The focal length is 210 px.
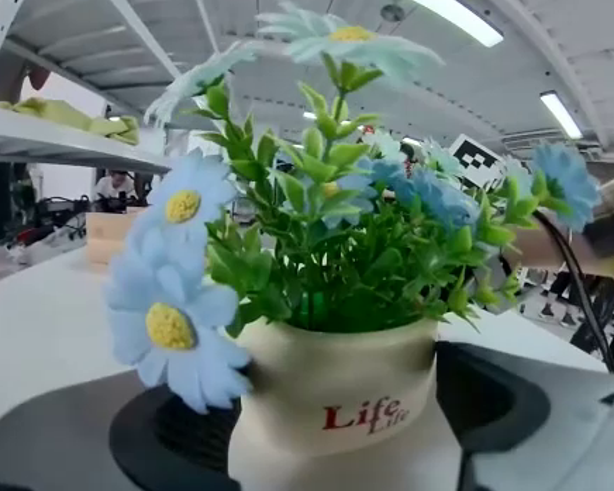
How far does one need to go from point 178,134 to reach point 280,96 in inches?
114.67

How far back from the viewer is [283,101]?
410.8 cm

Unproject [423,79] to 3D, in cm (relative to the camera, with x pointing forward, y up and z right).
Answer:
(233.8, 244.9, 159.8)

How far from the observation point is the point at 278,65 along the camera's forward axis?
276.8cm

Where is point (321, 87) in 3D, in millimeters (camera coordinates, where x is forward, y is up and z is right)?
(3284, 2800, 184)

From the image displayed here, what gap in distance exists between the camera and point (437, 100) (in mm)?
2631

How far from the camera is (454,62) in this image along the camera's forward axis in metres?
1.762

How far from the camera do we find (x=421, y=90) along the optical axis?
2.557m

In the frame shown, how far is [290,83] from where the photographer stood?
10.806ft

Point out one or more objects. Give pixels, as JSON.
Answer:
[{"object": "cream flower pot", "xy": [340, 443]}]

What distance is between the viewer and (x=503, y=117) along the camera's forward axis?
2.389m

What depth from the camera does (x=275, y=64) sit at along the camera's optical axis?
272.9cm
